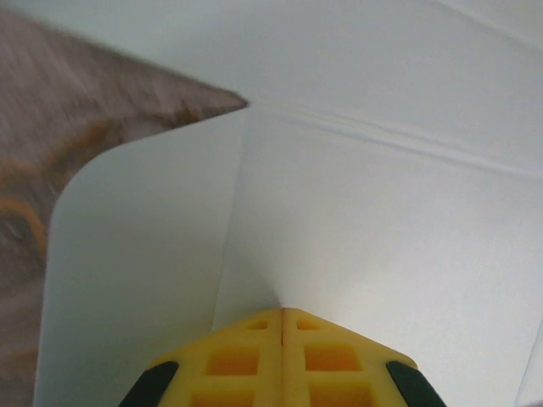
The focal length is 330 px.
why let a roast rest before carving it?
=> Resting helps the meat hold on to its juices when you cut it.
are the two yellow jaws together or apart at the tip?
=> together at the tip
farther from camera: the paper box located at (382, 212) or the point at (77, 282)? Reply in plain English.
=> Farther: the paper box located at (382, 212)
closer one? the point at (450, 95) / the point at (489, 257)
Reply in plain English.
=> The closer one is the point at (450, 95).
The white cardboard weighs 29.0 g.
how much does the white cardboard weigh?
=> 29.0 g
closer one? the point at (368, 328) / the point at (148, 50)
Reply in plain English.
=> I'd say the point at (148, 50).
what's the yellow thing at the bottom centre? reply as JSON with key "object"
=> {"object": "gripper fingers"}
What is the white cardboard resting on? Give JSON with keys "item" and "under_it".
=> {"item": "white cardboard", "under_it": "brown wood-grain surface"}
